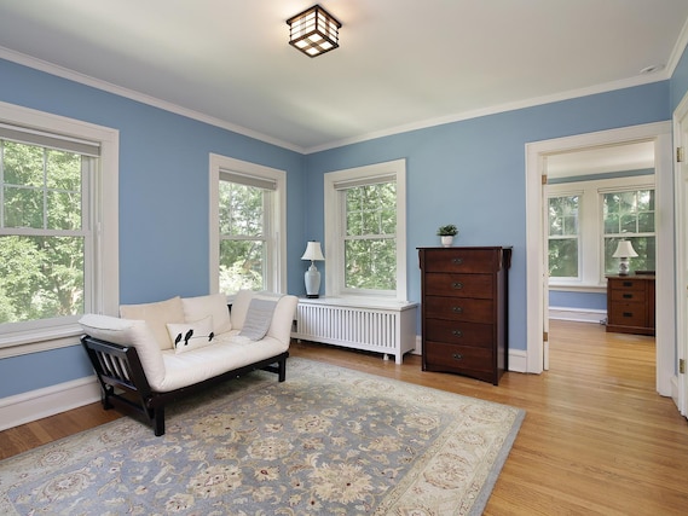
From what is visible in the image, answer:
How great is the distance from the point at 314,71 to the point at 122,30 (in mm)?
1299

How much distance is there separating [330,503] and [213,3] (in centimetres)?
265

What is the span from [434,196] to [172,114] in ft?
9.02

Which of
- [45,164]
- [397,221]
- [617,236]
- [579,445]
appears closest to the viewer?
[579,445]

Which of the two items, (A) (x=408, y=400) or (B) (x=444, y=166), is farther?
(B) (x=444, y=166)

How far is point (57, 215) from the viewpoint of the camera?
276cm

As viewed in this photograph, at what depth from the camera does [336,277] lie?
4.80 m

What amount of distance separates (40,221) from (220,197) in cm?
165

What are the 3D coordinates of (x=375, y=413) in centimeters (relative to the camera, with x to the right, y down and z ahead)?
(22, 111, 263)

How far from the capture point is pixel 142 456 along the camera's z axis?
2041 millimetres

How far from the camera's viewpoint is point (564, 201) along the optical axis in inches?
261

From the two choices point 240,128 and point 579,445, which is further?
point 240,128

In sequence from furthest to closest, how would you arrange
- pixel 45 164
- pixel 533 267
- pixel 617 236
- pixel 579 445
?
pixel 617 236 > pixel 533 267 > pixel 45 164 > pixel 579 445

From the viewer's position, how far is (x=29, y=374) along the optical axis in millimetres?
2496

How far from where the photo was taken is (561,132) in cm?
338

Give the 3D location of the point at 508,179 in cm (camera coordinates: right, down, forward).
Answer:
(158, -76, 362)

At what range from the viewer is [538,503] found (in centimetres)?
173

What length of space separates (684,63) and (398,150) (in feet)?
7.73

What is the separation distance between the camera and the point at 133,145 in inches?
122

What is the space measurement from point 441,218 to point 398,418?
7.19ft

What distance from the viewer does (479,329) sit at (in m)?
3.34

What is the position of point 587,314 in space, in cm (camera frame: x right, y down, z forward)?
(401, 94, 629)

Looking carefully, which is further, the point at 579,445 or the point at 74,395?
the point at 74,395
